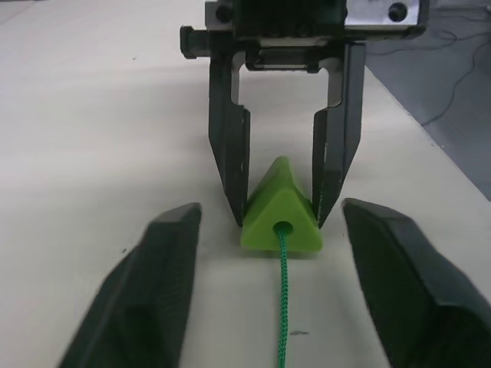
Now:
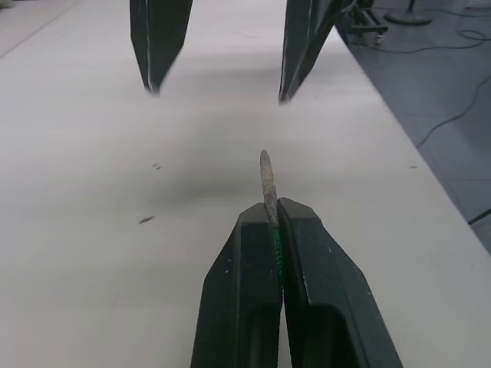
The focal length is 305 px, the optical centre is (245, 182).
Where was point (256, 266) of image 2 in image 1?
on the gripper
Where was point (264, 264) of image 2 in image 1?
on the gripper
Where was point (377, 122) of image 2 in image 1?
[428, 161]
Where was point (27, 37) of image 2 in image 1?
out of view
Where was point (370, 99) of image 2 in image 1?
[408, 127]
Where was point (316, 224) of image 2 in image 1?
on the gripper
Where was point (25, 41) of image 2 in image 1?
out of view
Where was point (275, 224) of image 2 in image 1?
on the gripper
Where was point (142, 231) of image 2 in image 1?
out of view
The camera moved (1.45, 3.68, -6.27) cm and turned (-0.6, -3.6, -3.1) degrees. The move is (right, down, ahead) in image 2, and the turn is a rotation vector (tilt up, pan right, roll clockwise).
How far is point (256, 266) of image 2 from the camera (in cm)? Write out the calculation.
Match in image 1: it moves with the camera, so can't triangulate
Depth by eye ≈ 6.4 cm
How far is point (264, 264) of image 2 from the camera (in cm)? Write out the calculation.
Match in image 1: it moves with the camera, so can't triangulate
Depth by eye ≈ 6.5 cm
